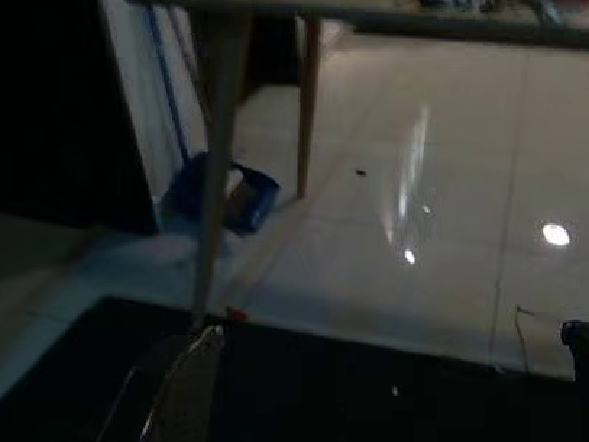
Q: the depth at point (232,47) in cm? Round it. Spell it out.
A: ninety-eight centimetres
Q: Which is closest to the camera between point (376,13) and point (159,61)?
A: point (376,13)
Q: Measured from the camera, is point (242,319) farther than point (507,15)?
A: yep
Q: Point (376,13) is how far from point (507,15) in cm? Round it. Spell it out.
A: seventeen centimetres
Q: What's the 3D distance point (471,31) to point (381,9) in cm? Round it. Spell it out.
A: twelve centimetres
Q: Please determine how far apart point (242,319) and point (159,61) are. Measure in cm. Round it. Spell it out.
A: sixty-five centimetres
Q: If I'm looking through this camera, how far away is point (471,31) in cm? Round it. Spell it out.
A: seventy-five centimetres
